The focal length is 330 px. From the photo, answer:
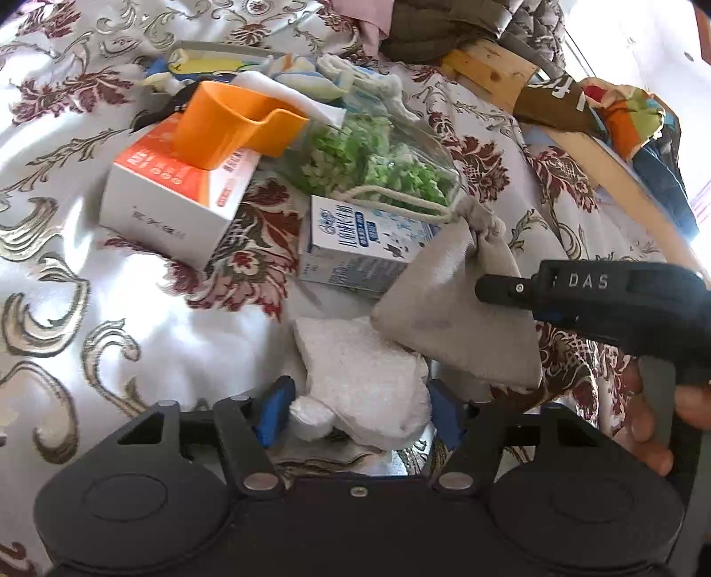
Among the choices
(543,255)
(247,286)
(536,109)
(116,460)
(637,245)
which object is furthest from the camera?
(536,109)

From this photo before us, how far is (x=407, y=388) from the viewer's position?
0.140 metres

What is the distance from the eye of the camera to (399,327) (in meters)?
0.169

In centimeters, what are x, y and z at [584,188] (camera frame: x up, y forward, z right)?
(16.2, 35.8, 30.7)

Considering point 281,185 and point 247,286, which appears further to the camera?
point 281,185

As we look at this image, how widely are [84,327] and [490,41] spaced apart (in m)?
0.918

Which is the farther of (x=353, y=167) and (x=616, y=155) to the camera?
(x=616, y=155)

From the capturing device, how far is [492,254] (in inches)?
8.45

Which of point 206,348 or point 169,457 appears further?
point 206,348

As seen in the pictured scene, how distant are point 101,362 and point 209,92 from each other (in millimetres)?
159

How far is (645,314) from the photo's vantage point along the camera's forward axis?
0.309 feet

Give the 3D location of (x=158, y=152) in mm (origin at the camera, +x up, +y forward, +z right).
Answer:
(87, 148, -114)

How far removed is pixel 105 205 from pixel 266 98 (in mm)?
133

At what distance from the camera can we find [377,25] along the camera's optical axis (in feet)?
1.928

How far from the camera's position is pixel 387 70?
0.614m

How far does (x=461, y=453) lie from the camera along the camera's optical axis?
70 millimetres

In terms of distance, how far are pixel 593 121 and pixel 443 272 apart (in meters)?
0.546

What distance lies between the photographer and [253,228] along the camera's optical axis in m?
0.213

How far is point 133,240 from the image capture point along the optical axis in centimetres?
15.6

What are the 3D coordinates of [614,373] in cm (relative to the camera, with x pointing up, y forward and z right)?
(-6.8, 26.4, 26.4)

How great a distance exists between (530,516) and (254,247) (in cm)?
19.9

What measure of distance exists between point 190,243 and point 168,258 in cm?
1.8

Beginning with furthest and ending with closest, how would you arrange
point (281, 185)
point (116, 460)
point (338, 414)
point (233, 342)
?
point (281, 185) > point (233, 342) > point (338, 414) > point (116, 460)
